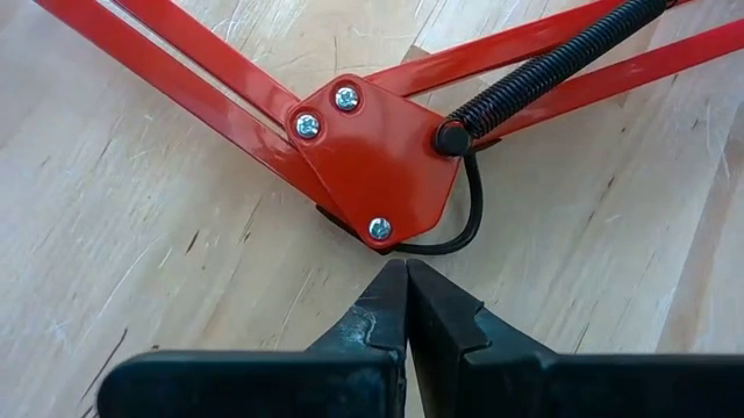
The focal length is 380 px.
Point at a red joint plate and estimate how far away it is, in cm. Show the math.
Pixel: (386, 178)
Opposite edges: (334, 80), (433, 226)
Size in the image = sqrt((433 - 334)^2 + (226 - 80)^2) = 176 px
True size ≈ 5.3 cm
Depth = focal length * true size / size in the image = 380 * 5.3 / 176 = 11.4 cm
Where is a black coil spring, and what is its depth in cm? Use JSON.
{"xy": [549, 69], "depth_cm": 11.1}
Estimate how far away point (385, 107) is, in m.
0.112
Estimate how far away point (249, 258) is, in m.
0.134
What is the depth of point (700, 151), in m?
0.159
